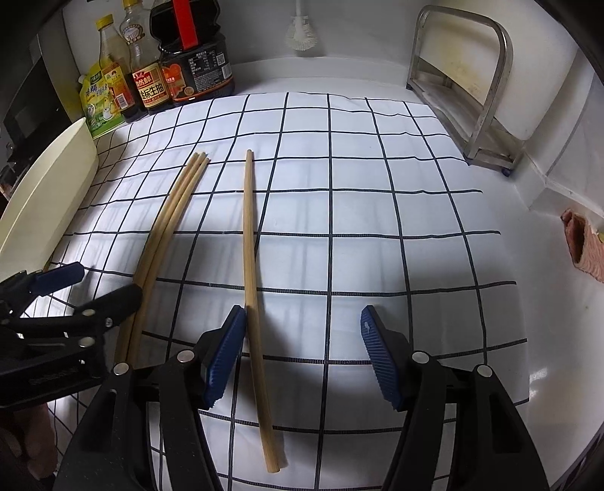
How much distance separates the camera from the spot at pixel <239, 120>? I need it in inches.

Somewhere near 8.3 inches.

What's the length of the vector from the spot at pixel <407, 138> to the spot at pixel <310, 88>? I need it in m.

About 0.182 metres apart.

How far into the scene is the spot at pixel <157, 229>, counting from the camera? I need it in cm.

Its depth is about 15.4 centimetres.

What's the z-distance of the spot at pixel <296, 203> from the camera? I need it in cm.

I'd estimate 16.2 centimetres.

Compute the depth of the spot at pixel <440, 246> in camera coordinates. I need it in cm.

Close to 13.2 centimetres.

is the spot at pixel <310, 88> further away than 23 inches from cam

No

